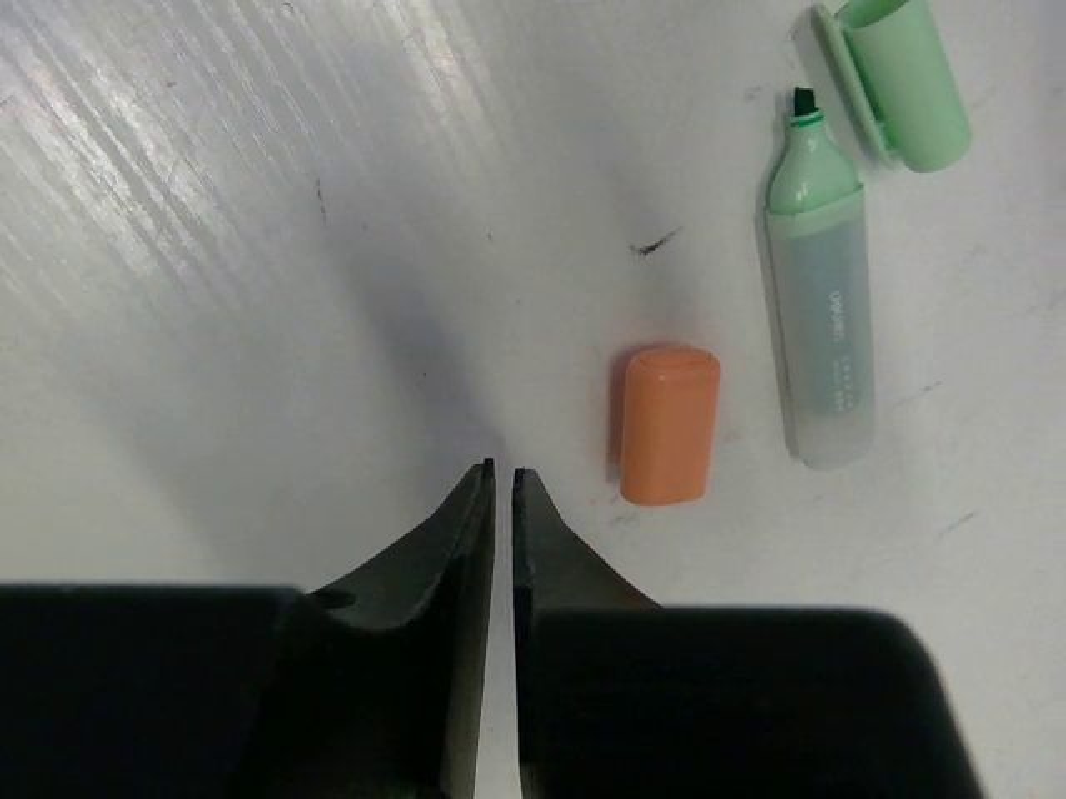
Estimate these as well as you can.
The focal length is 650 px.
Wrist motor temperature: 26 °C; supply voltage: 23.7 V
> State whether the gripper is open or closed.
The gripper is almost fully closed, with only a narrow gap between its fingertips.
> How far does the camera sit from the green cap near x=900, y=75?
Roughly 13.6 cm.
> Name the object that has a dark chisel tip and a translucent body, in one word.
Highlighter
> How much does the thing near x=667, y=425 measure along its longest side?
Approximately 4.1 cm.
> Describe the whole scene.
Two dark gripper fingers reach in from the bottom over a scuffed, pale surface. To the right are a small orange block-like object with rounded edges and an uncapped green marker, with its green cap lying near the top right corner.
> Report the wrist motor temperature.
The wrist motor temperature is 26 °C.
